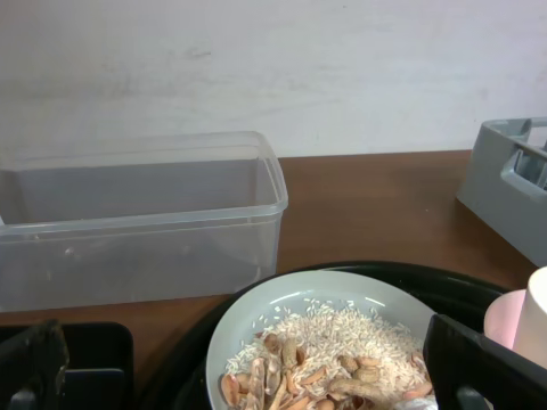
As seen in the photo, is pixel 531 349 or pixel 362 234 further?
pixel 362 234

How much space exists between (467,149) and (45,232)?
0.654 m

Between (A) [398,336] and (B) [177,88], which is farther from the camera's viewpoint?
(B) [177,88]

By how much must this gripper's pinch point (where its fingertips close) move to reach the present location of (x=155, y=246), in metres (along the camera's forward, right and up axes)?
(0.200, -0.089, 0.000)

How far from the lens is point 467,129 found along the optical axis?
64.7cm

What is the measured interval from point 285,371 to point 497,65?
590 millimetres

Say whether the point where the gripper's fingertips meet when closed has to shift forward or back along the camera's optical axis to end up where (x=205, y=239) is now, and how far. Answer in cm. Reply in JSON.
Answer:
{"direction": "forward", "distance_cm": 20.5}

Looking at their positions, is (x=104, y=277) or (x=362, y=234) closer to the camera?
(x=104, y=277)

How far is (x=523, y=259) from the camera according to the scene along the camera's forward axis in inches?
15.72

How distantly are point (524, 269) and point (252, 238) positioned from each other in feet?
0.930

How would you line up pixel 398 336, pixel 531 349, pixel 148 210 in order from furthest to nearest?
pixel 148 210, pixel 398 336, pixel 531 349

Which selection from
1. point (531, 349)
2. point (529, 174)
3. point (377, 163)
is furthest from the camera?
point (377, 163)

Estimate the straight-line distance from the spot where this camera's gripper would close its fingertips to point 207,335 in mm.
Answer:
206

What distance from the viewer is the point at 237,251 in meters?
0.315

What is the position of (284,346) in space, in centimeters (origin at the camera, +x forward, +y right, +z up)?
(26.8, 0.7, -10.2)

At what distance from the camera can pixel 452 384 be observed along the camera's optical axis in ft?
0.285

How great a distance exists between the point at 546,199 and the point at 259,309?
0.301m

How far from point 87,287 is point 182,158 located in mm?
194

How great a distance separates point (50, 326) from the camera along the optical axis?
86mm

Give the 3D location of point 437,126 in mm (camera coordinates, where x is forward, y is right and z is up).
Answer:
(639, 273, 131)

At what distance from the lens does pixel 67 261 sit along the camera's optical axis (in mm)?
291

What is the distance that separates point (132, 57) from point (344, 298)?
17.49 inches

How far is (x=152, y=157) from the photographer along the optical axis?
1.452 feet

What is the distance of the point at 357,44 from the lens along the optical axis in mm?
557

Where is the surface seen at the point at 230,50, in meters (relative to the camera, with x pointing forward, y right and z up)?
(0.537, -0.063, 0.226)

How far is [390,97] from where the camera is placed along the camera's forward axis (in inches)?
23.73

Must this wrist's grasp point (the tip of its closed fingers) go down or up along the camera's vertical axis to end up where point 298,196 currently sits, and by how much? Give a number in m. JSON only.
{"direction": "up", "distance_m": 0.046}
